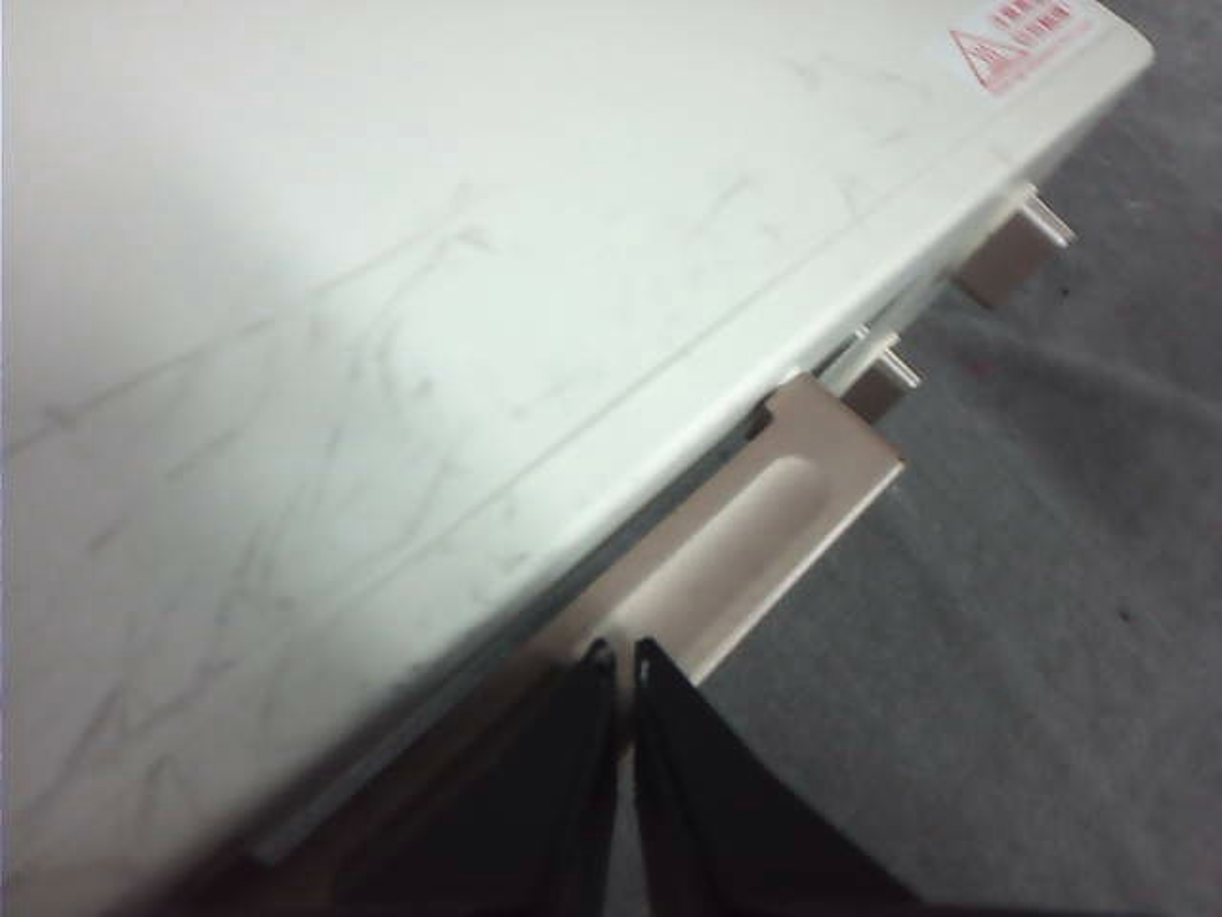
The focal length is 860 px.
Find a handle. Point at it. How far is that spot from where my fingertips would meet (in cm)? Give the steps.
Where the fingertips would meet: pixel (632, 667), depth: about 12.3 cm
Handle: pixel (764, 554), depth: about 14.4 cm
Ahead = object depth - fingertip depth = 14.4 - 12.3 = 2.1 cm
Right of the fingertips: about 2.2 cm
Down from the fingertips: about -1.4 cm
Straight-line distance = sqrt(ahead^2 + right^2 + down^2) = sqrt(2.1^2 + 2.2^2 + (-1.4)^2) = 3.3 cm
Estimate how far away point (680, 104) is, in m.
0.167
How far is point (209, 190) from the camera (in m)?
0.135
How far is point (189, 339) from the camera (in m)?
0.123
